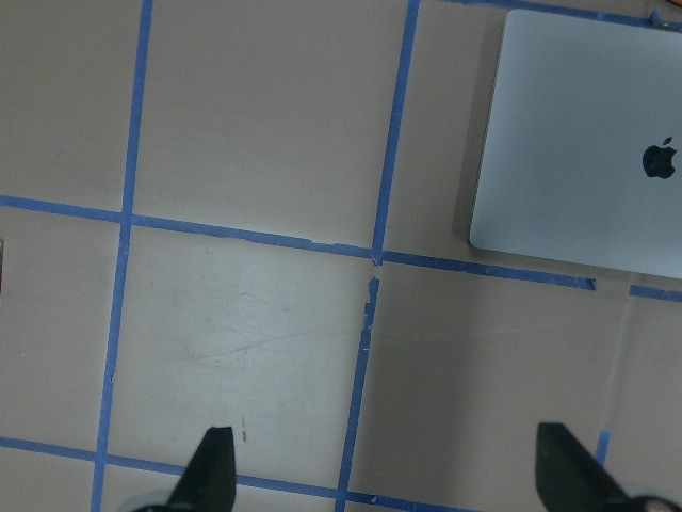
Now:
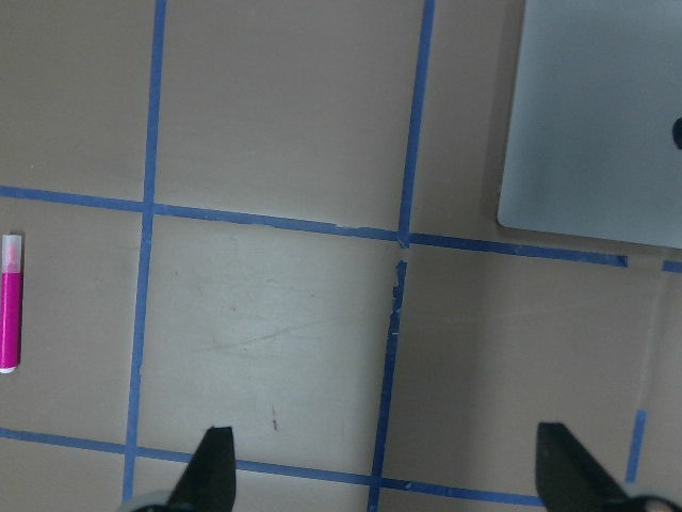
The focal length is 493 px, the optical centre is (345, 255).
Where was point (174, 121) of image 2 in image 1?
[154, 133]
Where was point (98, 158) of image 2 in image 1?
[78, 168]
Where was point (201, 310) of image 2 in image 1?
[176, 321]
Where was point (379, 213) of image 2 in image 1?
[354, 231]
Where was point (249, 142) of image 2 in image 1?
[228, 157]
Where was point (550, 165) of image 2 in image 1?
[521, 190]
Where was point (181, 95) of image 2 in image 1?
[162, 109]
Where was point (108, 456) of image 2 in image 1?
[77, 462]
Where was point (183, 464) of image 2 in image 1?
[153, 473]
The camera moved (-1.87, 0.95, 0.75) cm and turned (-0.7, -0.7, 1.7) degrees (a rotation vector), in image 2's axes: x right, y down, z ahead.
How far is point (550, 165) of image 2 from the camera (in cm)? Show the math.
In image 1: (521, 190)
Lens distortion: small
Corrected for the turn = (521, 190) rotated by (0.7, 0.7, -1.7) degrees = (526, 178)
Parallax in x = 526 - 550 = -24 px
Pixels from centre = 526 - 345 = 181 px
Depth = (focal length × move right - pixels from centre × move ahead) / parallax = (493 × (-1.87) - 181 × 0.75) / (-24) = (-921.91 - 135.75) / (-24) = -1057.66 / (-24) = 44.1 cm
